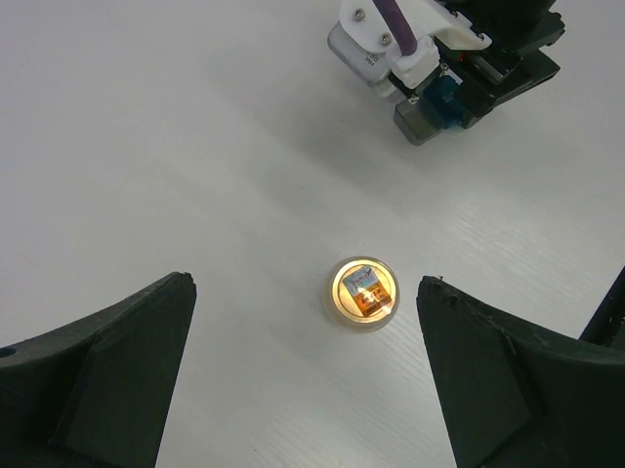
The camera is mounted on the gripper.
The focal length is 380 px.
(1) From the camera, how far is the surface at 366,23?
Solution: Around 18.9 cm.
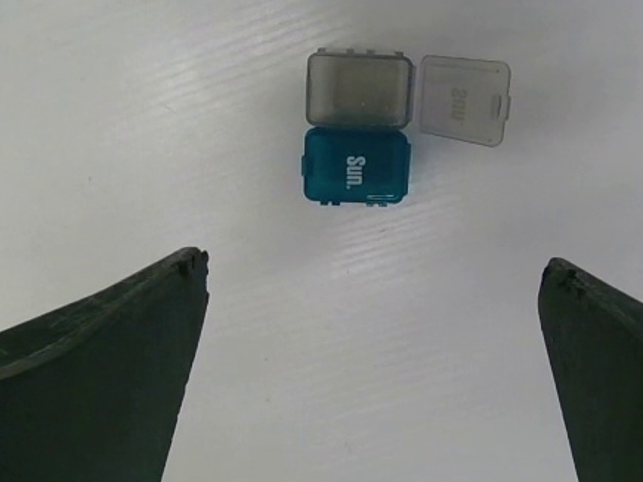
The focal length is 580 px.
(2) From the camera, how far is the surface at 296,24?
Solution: Around 22.0 cm.
